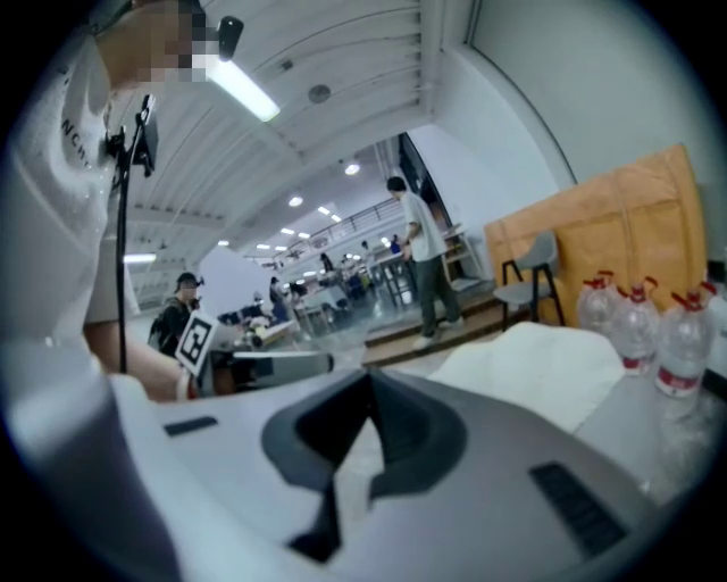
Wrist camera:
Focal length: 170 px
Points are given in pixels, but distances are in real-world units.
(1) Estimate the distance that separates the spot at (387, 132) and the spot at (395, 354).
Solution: 8.8ft.
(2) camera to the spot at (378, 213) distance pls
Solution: 16.6ft.
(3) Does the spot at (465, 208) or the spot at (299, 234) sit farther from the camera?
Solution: The spot at (299, 234).
